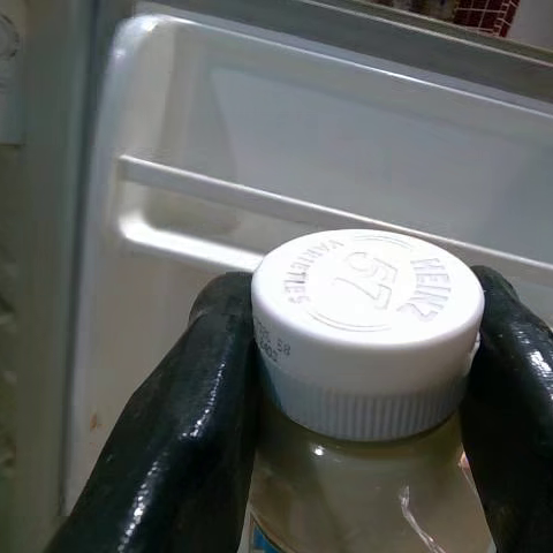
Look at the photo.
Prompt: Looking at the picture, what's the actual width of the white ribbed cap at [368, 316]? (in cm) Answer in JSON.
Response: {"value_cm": 3.3}

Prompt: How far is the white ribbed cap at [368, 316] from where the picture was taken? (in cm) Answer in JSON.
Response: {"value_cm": 6.6}

